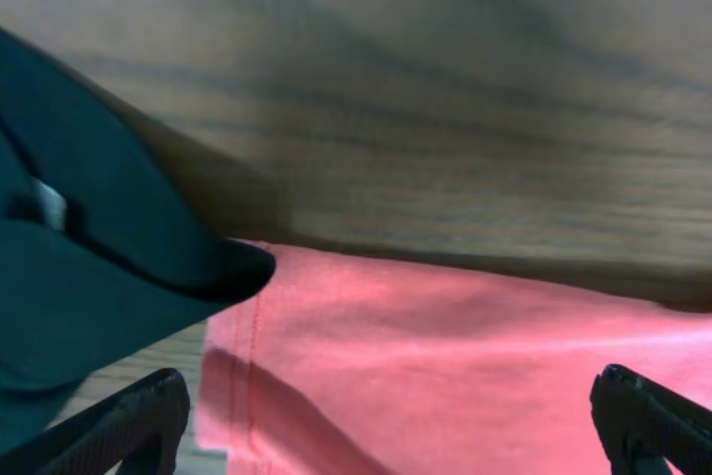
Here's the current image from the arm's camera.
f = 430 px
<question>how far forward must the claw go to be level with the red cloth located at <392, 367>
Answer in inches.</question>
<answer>2.2 in.</answer>
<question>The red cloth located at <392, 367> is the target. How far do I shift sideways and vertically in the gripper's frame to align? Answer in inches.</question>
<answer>Right by 0.1 in / down by 1.8 in.</answer>
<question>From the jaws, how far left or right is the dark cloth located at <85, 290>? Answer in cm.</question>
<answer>Left by 11.0 cm.</answer>
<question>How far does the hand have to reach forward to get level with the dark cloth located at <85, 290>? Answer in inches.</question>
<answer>2.3 in.</answer>
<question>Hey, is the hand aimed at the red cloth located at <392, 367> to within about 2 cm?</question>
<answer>No.</answer>
